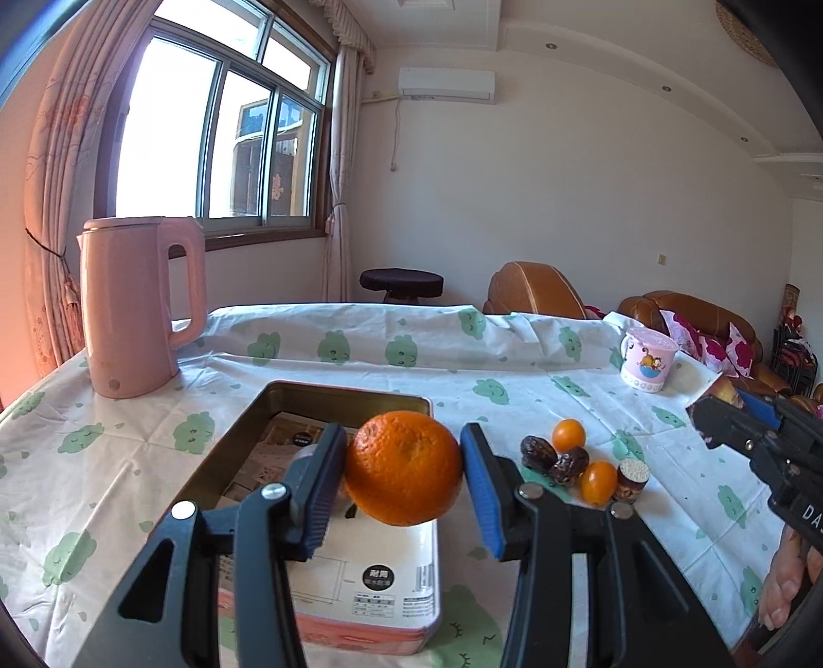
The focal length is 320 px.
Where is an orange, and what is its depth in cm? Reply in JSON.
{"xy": [404, 462], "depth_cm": 10.1}
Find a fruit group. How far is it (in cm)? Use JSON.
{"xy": [598, 483], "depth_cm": 20.0}
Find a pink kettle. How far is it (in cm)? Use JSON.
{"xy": [132, 344], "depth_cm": 27.1}
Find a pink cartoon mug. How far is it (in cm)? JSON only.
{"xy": [647, 351], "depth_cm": 38.4}
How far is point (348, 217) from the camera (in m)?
2.459
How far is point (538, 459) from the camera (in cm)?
23.5
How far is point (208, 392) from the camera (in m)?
0.315
